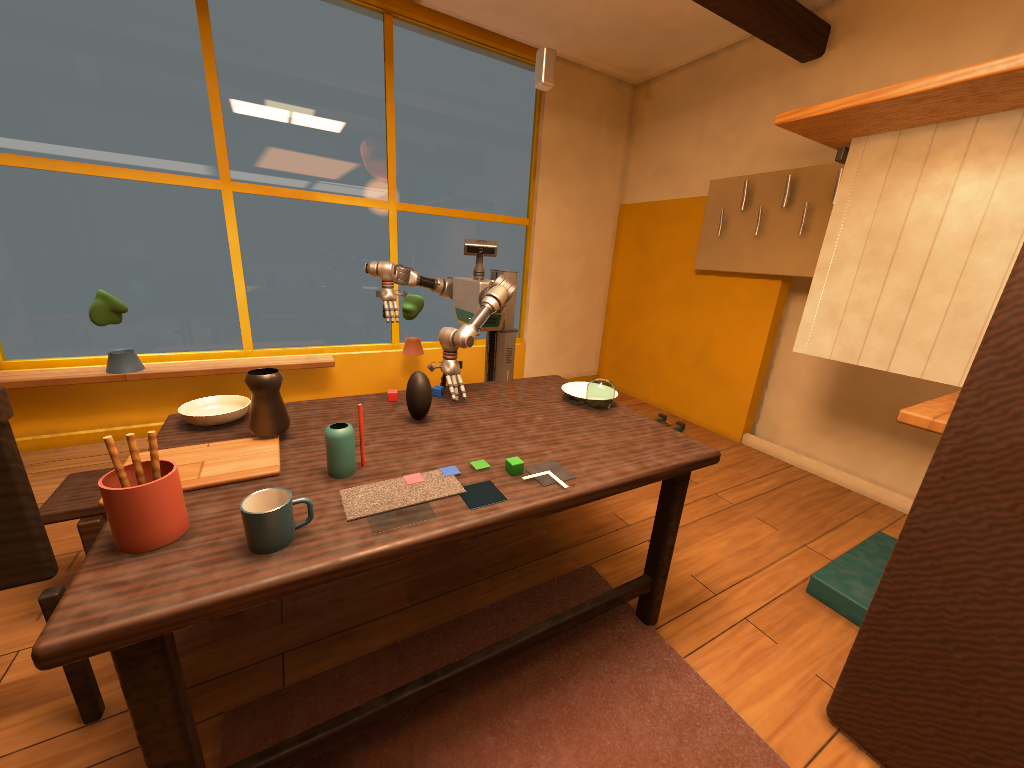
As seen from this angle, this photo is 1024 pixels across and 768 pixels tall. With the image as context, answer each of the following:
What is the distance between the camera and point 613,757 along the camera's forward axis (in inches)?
44.64

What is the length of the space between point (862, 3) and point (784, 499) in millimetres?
3049

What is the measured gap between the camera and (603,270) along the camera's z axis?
14.361 feet

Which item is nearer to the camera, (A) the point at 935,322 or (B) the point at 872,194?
(A) the point at 935,322

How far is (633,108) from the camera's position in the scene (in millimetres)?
3956

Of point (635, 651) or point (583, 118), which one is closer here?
point (635, 651)

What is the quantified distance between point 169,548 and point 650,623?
5.103 ft

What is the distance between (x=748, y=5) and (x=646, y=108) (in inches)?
68.16

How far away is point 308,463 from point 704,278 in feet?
11.304

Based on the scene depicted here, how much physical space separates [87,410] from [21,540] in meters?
2.282

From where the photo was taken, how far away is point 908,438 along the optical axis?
2624 mm

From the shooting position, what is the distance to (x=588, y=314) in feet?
14.615

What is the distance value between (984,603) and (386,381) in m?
3.464

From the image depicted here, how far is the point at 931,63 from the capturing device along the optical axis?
86.36 inches

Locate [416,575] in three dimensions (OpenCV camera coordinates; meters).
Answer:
(-0.417, 0.836, 1.753)

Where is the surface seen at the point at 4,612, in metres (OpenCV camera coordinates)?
(-1.846, 0.831, 1.460)

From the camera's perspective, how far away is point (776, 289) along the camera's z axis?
2.981m

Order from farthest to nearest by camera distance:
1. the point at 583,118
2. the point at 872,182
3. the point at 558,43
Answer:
1. the point at 583,118
2. the point at 558,43
3. the point at 872,182

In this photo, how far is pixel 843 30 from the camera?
98.60 inches

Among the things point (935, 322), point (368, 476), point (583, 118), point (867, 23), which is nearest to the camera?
point (368, 476)

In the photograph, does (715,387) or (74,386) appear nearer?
(74,386)

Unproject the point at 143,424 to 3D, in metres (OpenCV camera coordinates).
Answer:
(-2.554, 0.281, 2.781)

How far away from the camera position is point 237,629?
1456 millimetres
